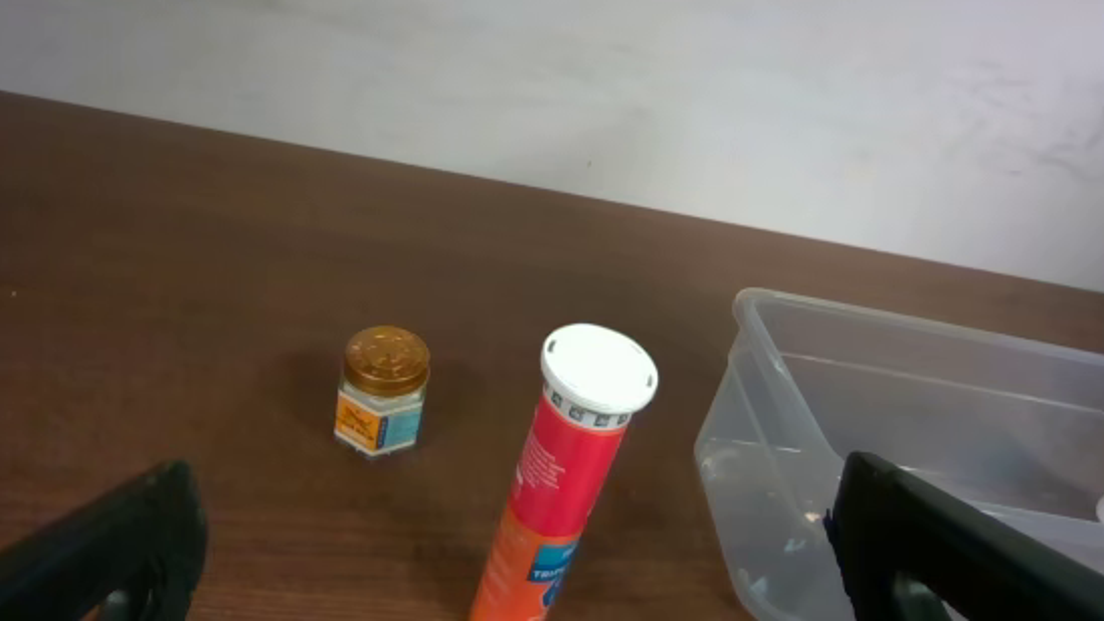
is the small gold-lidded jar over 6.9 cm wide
No.
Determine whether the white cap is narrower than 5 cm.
Yes.
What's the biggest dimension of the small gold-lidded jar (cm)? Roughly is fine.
About 6 cm.
